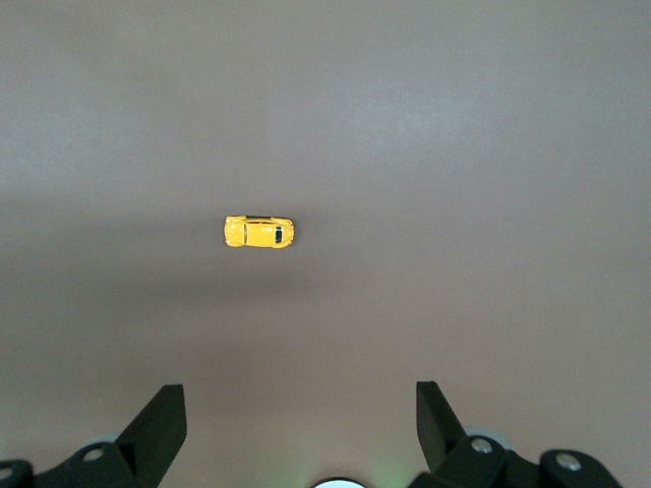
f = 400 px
To be aimed dead at the yellow beetle car, I should move in my camera view up.
To reach the yellow beetle car, the hand has to go left.
Judging by eye, the yellow beetle car is five hundred eighty millimetres from the camera.
